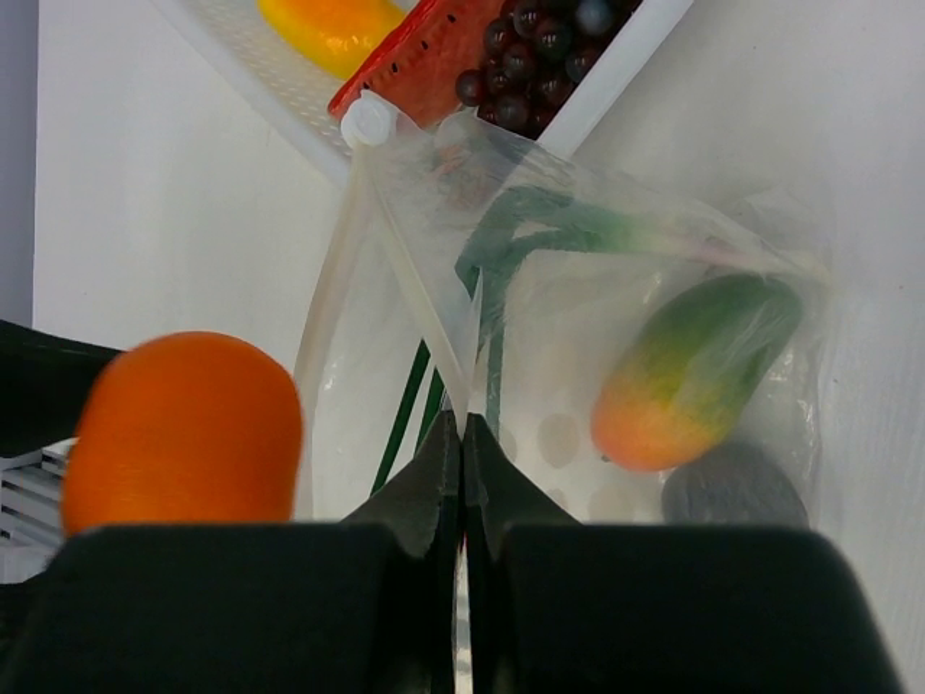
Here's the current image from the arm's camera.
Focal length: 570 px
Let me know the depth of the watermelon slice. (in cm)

32 cm

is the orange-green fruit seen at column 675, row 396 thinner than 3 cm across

no

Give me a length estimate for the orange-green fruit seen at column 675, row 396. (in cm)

12 cm

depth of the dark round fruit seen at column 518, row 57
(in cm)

29 cm

